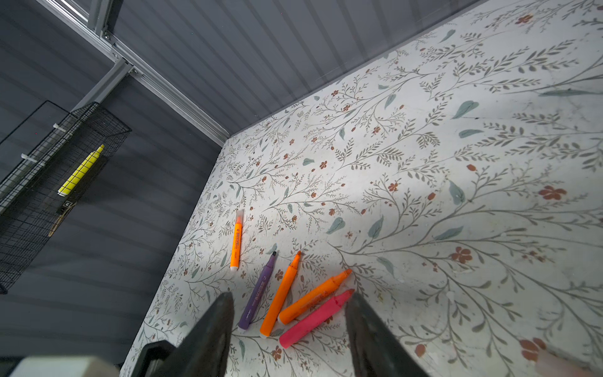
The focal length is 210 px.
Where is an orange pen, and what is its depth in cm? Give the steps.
Location: (237, 241)
Edge pixels: (234, 269), (240, 209)
Span in pixels = sqrt((240 - 234)^2 + (269 - 209)^2) = 60 px
Real span ≈ 13.8 cm
Distance from the camera = focal length * real span / span in pixels = 210 * 13.8 / 60 = 48.3 cm
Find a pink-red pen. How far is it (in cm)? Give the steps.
Location: (315, 318)
Edge pixels: (281, 344), (354, 290)
Span in pixels = sqrt((354 - 281)^2 + (344 - 290)^2) = 91 px
Real span ≈ 11.7 cm
Distance from the camera = focal length * real span / span in pixels = 210 * 11.7 / 91 = 27.0 cm
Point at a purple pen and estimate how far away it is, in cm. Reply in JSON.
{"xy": [258, 291], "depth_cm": 34.4}
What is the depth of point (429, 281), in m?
0.217
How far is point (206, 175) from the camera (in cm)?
81.8
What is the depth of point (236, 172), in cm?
63.9
